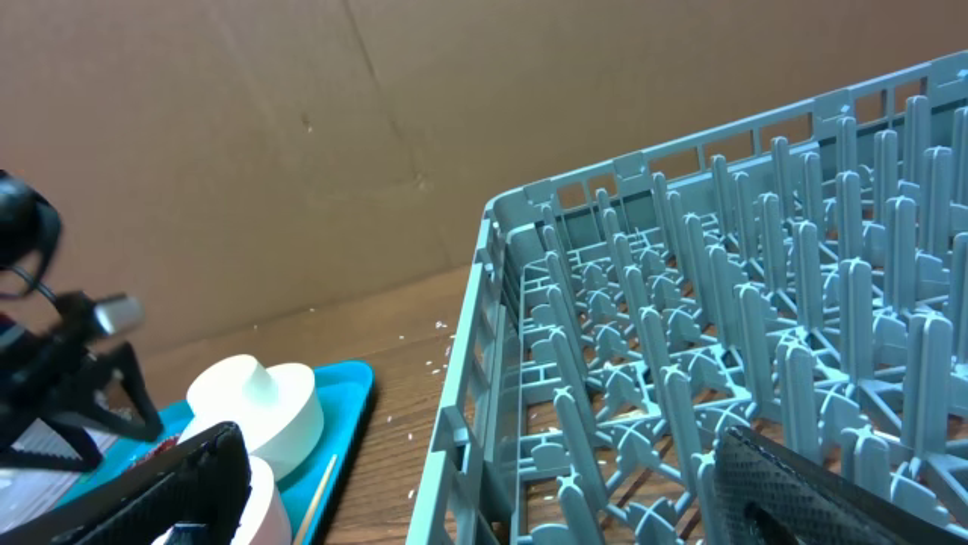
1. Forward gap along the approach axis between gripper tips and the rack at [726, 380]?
7.3in
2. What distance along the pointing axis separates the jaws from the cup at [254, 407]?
9.0in
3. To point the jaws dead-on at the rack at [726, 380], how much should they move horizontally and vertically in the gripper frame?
right 6.2in, down 4.9in
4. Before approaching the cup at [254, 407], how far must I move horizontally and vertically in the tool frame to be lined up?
left 7.0in, down 7.3in
